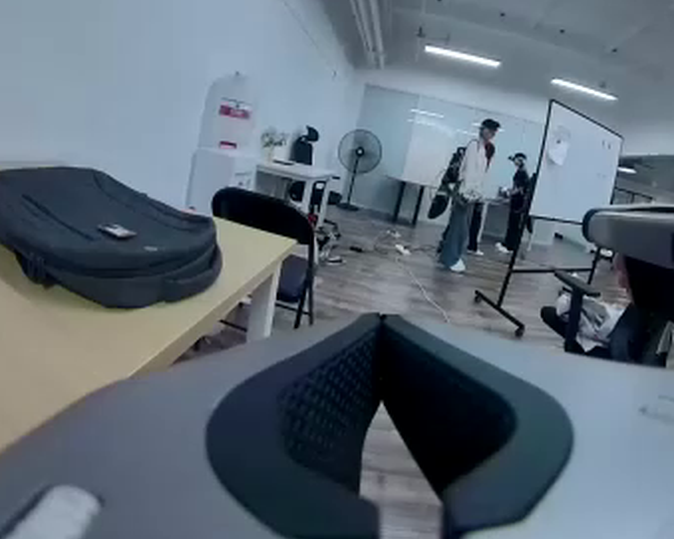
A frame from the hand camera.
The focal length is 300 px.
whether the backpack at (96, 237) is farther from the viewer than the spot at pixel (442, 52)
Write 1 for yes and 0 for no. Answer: 0
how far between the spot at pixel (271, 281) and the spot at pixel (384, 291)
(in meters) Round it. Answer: 1.6 m
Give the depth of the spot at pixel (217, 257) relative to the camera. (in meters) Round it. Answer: 0.5 m
